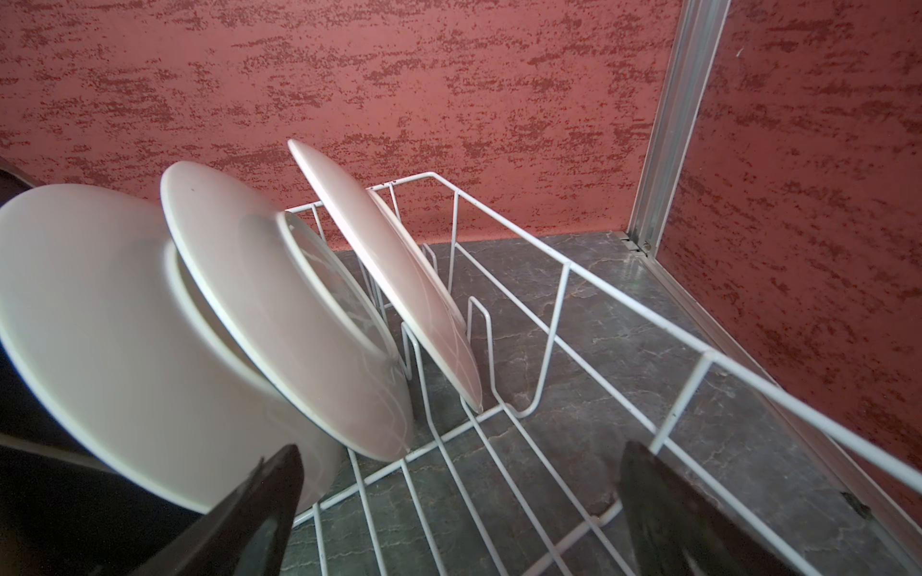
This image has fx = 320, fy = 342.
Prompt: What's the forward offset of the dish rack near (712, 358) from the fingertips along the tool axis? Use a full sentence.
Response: The approach-axis offset between the TCP and the dish rack near (712, 358) is 4.2 cm.

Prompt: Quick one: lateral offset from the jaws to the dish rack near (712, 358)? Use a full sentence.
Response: To line the gripper up with the dish rack near (712, 358), it needs to move 10.7 cm to the right.

